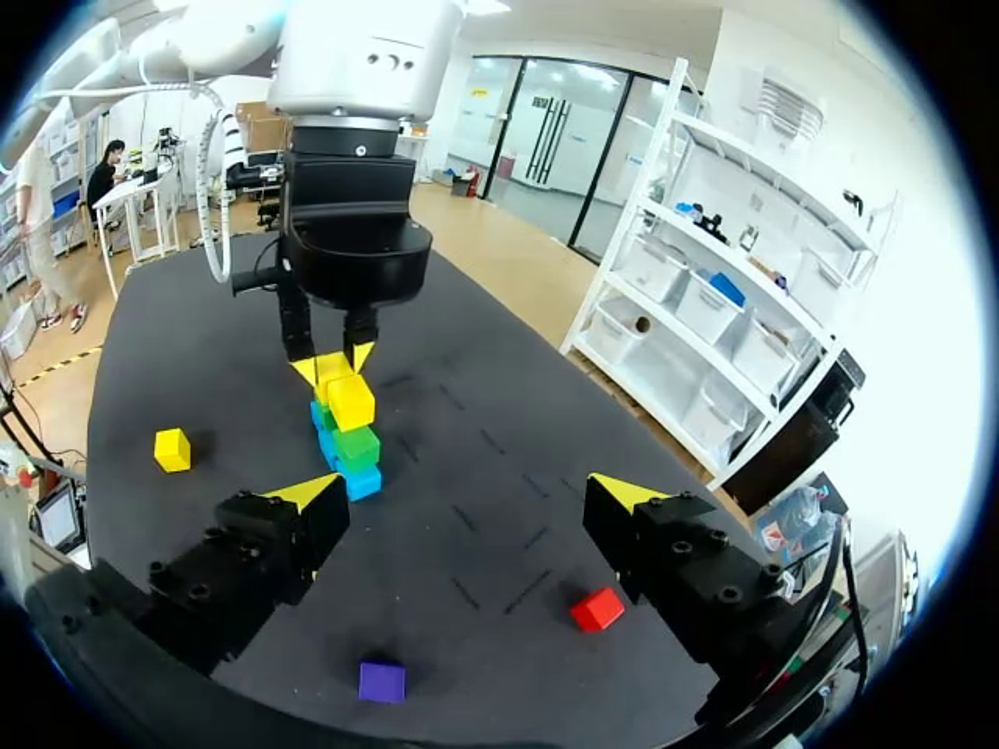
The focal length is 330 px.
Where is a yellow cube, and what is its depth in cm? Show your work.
Pixel: (348, 394)
Opposite edges: (343, 378), (360, 427)
Apparent size = √((360 - 343)² + (427 - 378)²) = 52 px
True size ≈ 4.1 cm
Distance = focal length · true size / apparent size = 330 · 4.1 / 52 = 26.0 cm
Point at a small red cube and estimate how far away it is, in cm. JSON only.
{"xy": [598, 609], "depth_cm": 20.4}
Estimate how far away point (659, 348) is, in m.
1.750
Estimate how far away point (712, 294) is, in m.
1.097
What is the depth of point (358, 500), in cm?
26.3
